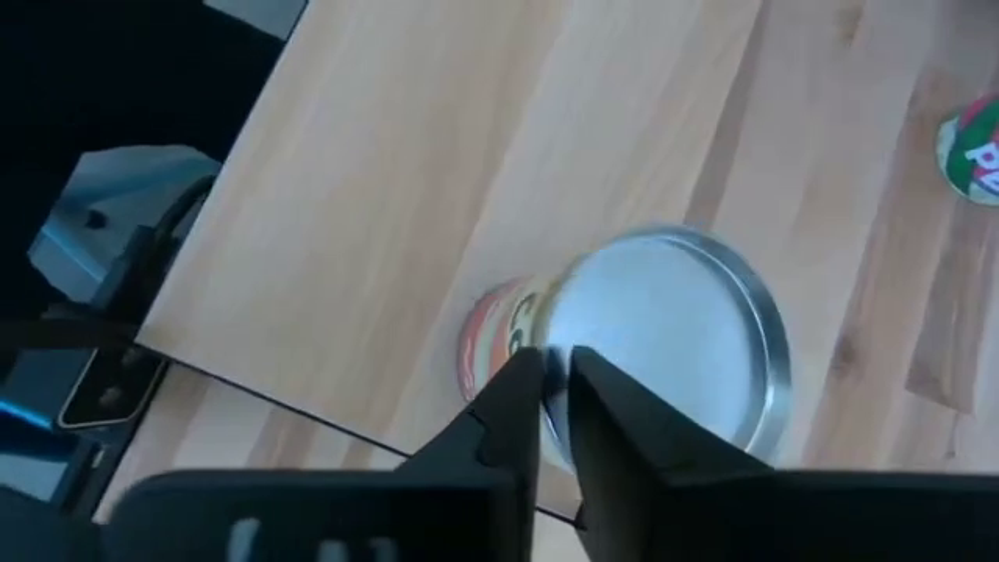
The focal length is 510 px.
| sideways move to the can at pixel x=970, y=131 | right: 24cm |
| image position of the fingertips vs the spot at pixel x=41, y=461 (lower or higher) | higher |
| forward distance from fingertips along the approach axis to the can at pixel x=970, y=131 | 19cm |
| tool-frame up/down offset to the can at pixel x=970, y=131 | up: 4cm |
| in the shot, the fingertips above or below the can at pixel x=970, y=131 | below |
